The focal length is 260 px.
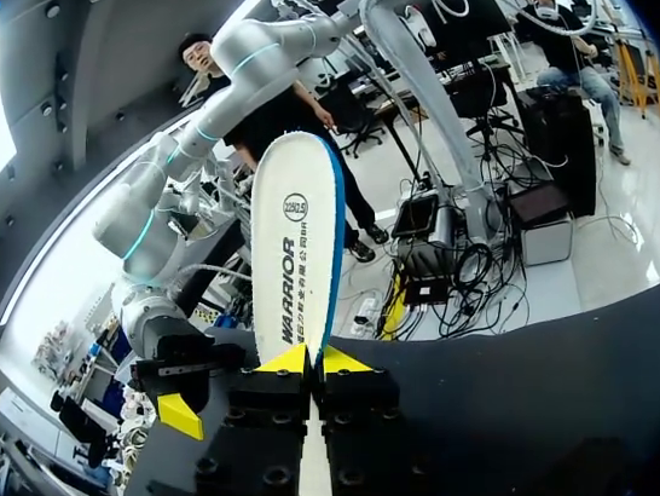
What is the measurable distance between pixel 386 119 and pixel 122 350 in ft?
14.93

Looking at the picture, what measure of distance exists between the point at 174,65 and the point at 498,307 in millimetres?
5668

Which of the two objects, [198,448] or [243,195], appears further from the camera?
[243,195]

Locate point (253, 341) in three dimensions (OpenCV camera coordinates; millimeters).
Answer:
(-146, 179, 450)

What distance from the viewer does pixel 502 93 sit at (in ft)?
2.93

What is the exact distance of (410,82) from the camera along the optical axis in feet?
2.12

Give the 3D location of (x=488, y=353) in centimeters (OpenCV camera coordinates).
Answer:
(16.2, 10.5, 20.5)

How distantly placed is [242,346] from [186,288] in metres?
0.82

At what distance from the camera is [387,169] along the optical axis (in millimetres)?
2524

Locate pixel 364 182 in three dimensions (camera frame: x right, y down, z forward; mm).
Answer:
(369, -700, 2640)

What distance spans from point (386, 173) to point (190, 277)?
80.76 inches

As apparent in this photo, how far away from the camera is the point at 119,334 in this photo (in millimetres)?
2850

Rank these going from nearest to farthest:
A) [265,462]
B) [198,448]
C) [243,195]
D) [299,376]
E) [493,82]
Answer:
[265,462] → [299,376] → [198,448] → [493,82] → [243,195]

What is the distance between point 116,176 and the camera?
337.4 cm

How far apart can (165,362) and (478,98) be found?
56.32 inches

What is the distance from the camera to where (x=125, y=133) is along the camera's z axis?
323.1 centimetres

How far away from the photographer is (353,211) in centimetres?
174.1

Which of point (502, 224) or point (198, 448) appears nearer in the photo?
point (198, 448)

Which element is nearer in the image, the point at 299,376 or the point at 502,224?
the point at 299,376

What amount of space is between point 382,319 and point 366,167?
2119 mm

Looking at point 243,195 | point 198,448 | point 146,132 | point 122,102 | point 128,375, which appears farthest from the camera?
point 146,132

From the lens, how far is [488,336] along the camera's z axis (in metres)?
0.22

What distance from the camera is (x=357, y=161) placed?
3.21 metres
